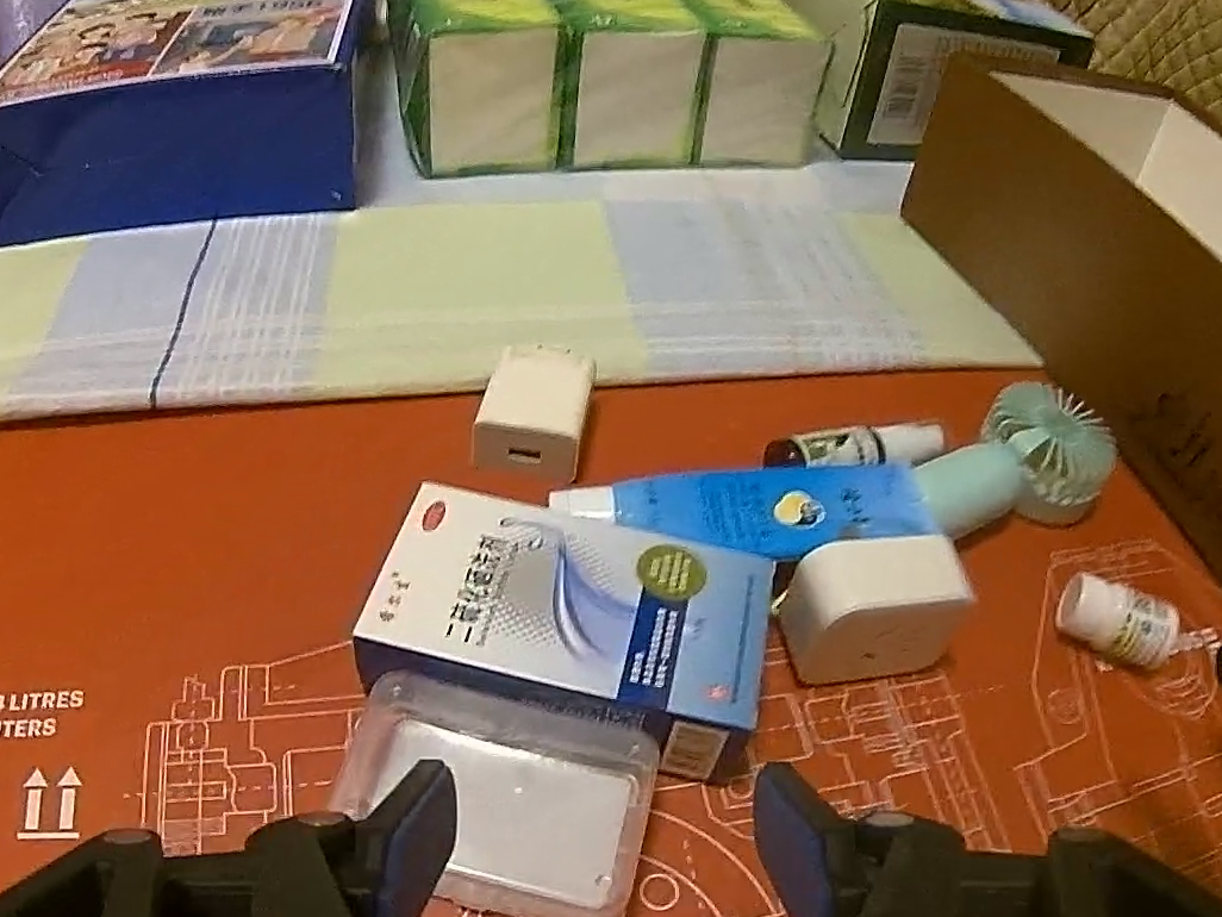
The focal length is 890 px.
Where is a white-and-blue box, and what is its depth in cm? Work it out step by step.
Position in the image: (493, 594)
Edge pixels: (373, 587), (760, 676)
Size in the image = √((760 − 373)² + (676 − 587)²) = 397 px
Actual size ≈ 11.6 cm
Depth = focal length × actual size / size in the image = 890 × 11.6 / 397 = 26.0 cm
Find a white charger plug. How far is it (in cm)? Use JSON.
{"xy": [870, 605], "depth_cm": 26.5}
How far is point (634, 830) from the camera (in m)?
0.25
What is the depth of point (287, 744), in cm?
26.4
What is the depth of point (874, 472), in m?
0.33
